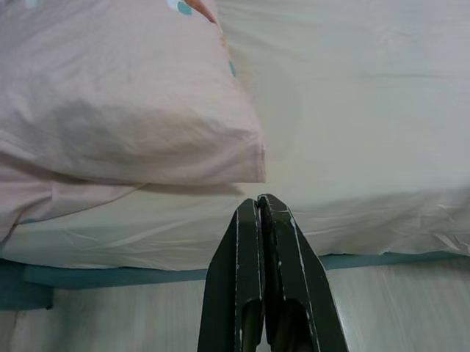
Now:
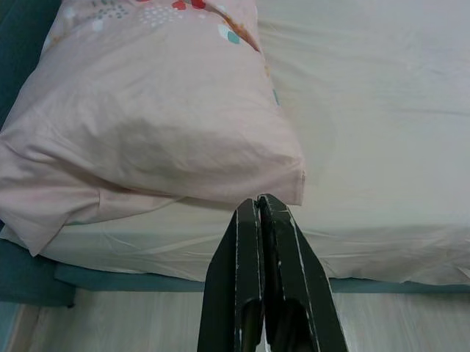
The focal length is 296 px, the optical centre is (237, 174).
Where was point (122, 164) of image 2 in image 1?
[67, 152]
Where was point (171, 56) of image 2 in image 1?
[113, 31]
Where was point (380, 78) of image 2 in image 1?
[346, 46]
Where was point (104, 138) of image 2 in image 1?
[42, 125]
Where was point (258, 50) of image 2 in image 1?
[213, 21]
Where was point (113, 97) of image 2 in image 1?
[48, 78]
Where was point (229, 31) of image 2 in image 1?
[180, 1]
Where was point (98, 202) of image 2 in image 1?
[50, 197]
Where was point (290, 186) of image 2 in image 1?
[250, 162]
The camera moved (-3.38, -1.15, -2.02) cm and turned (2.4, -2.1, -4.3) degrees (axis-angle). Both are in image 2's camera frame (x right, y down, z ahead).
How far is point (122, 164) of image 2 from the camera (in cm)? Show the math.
In image 1: (67, 152)
Lens distortion: small
With the camera's turn undone = (67, 152) rotated by (-2.4, 2.1, 4.3) degrees = (83, 153)
Parallax in x = 83 - 122 = -39 px
Pixels from centre = 83 - 237 = -154 px
Depth = (focal length * move right - pixels from centre * move ahead) / parallax = (296 * (-3.38) - (-154) * (-2.02)) / (-39) = (-1000.48 - 311.08) / (-39) = -1311.56 / (-39) = 33.6 cm
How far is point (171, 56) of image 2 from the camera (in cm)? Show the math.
In image 1: (113, 31)
Lens distortion: small
With the camera's turn undone = (113, 31) rotated by (-2.4, 2.1, 4.3) degrees = (138, 40)
Parallax in x = 138 - 171 = -33 px
Pixels from centre = 138 - 237 = -99 px
Depth = (focal length * move right - pixels from centre * move ahead) / parallax = (296 * (-3.38) - (-99) * (-2.02)) / (-33) = (-1000.48 - 199.98) / (-33) = -1200.46 / (-33) = 36.4 cm
